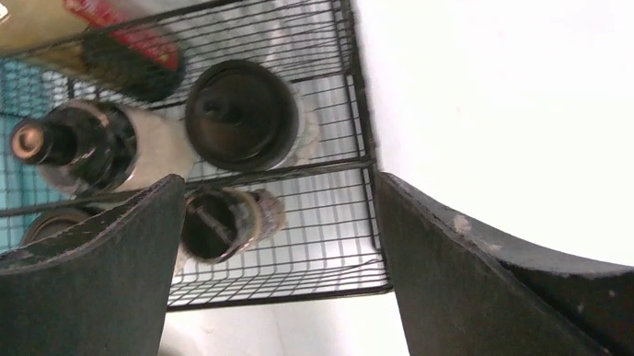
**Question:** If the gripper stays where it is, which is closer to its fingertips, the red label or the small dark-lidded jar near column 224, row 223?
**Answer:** the small dark-lidded jar

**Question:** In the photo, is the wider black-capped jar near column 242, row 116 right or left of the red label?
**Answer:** right

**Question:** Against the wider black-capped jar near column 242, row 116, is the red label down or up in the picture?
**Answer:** up

